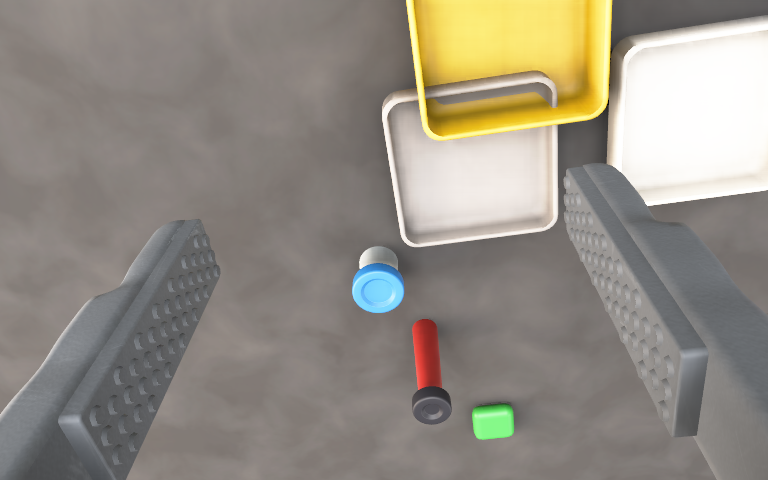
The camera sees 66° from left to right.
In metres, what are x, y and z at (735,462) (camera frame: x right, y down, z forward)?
(0.042, 0.027, 0.071)

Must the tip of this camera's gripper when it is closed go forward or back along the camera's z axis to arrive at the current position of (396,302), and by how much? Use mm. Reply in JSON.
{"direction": "forward", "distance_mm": 213}

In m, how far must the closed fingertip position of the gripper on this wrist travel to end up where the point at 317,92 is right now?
0.20

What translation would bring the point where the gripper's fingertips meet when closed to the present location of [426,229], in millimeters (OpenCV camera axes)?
(26, -3, 220)

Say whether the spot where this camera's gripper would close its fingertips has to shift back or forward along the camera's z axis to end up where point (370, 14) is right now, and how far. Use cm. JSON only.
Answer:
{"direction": "forward", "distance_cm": 16.5}

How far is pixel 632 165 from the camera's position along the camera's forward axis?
1.102ft

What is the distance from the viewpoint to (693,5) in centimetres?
29.8

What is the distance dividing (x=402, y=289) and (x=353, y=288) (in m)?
0.03

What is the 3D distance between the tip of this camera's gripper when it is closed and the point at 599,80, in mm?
197

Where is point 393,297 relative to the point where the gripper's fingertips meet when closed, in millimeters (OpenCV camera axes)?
(6, 37, 212)

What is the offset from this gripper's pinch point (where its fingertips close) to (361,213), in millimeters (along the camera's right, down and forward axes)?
(-13, -12, 223)

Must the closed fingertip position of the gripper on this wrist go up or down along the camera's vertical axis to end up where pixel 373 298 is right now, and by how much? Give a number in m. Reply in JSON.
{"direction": "down", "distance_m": 0.038}

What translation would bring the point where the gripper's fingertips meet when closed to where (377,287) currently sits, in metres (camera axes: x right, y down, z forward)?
(-0.004, 0.031, 0.210)

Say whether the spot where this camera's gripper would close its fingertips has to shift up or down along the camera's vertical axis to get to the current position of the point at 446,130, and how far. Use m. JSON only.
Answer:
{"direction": "up", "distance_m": 0.052}

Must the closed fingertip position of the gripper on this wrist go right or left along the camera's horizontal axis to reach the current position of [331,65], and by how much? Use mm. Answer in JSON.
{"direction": "left", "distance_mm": 28}

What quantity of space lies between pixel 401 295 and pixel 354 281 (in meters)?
0.03

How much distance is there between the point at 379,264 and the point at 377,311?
0.03 metres

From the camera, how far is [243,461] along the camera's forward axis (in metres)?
0.47

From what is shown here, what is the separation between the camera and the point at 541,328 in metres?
0.40

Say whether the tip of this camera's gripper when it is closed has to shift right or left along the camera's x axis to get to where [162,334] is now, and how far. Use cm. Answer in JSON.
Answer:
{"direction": "left", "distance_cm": 4.1}
